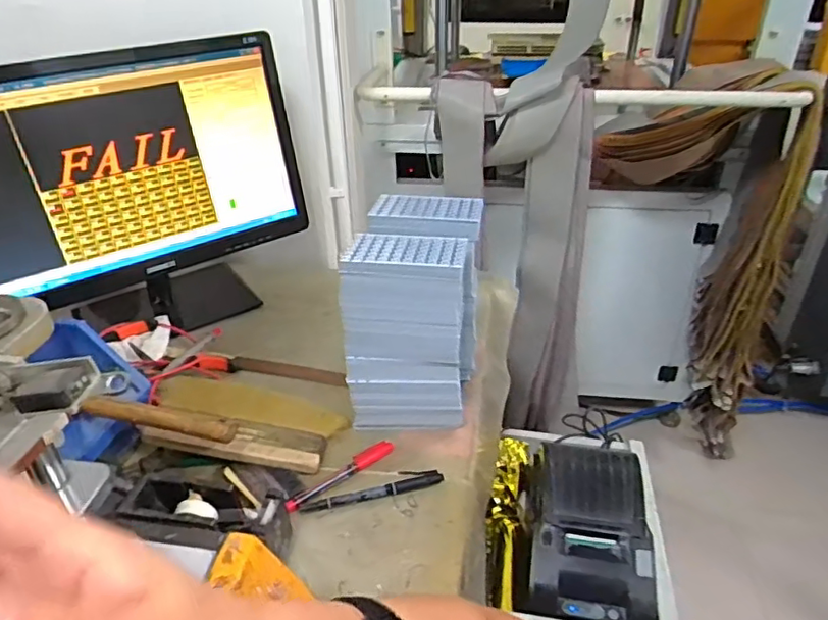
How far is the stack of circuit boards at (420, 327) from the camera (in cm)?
64.6
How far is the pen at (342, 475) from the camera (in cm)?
59.4
